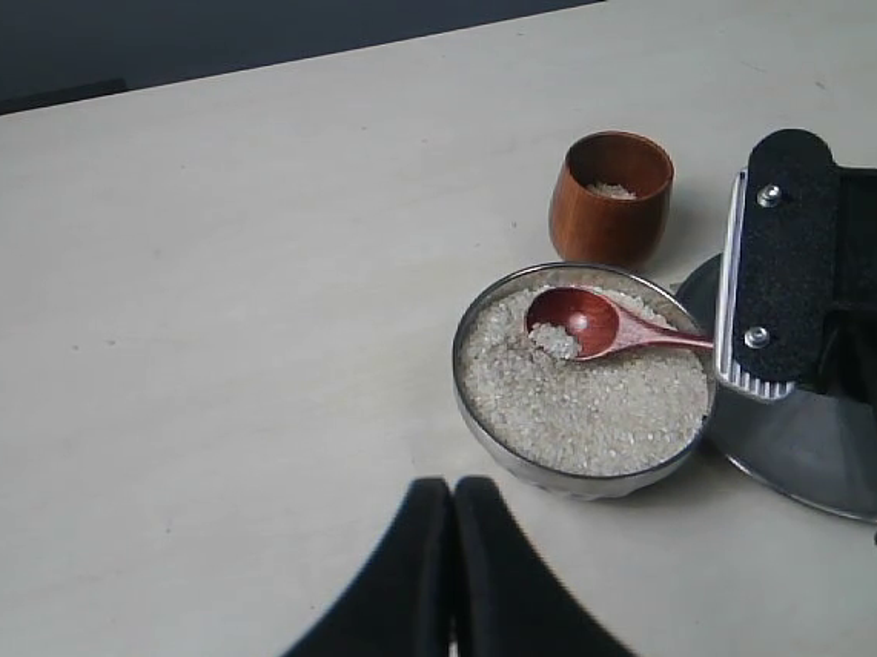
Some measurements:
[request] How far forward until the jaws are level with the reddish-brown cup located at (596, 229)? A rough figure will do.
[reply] roughly 14 in
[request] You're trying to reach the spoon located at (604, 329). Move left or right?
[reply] right
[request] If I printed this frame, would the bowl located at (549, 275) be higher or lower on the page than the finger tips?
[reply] higher
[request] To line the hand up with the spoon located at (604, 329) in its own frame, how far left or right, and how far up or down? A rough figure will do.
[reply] right by 4 in, then down by 3 in
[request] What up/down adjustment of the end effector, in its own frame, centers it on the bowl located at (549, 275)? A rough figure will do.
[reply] down by 2 in
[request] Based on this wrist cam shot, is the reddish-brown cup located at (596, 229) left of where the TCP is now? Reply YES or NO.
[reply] NO
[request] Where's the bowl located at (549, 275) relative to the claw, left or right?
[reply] right
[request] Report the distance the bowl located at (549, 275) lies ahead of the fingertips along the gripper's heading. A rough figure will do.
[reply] roughly 13 in
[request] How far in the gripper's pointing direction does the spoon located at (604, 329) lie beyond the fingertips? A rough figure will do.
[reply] roughly 12 in
